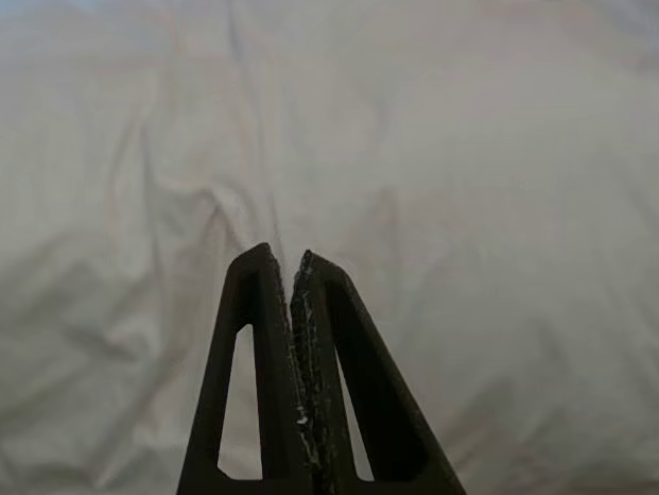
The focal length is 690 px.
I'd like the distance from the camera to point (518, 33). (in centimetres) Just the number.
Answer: 75.8
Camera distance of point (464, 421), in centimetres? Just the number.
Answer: 65.8
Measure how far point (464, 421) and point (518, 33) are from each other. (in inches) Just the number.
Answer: 15.9
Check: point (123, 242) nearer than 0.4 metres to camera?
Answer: No
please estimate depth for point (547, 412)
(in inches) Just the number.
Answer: 25.3
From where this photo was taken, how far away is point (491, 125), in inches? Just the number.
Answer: 25.6
